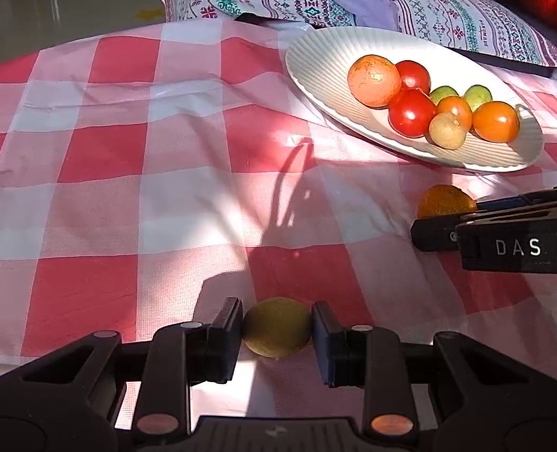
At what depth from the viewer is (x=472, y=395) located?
2.50 inches

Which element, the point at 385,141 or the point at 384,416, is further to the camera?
the point at 385,141

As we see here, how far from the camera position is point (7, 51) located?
1.141 m

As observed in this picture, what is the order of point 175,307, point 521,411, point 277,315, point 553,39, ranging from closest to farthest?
point 521,411 < point 277,315 < point 175,307 < point 553,39

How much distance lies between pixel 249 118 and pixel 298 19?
0.157 meters

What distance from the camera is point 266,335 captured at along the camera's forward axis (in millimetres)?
143

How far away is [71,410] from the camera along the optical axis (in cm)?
5.9

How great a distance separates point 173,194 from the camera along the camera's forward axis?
0.710ft

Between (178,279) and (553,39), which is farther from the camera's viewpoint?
(553,39)

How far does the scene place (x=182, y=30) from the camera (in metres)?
0.325

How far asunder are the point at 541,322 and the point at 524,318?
0.014 metres

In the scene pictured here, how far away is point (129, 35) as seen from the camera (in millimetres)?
306

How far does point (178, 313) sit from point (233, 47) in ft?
0.802

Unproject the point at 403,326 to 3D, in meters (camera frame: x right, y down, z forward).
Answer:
(0.061, 0.049, 0.182)

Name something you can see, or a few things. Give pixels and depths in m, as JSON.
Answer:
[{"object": "small yellow-green fruit", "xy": [276, 326], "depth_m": 0.142}, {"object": "mandarin", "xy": [445, 200], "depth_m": 0.201}, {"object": "plate", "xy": [319, 67], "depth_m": 0.295}, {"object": "cloth", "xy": [74, 173], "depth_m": 0.220}]

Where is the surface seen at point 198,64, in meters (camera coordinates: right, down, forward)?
(-0.067, -0.136, 0.312)

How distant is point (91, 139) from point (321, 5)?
0.890ft

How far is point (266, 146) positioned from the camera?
0.831 ft
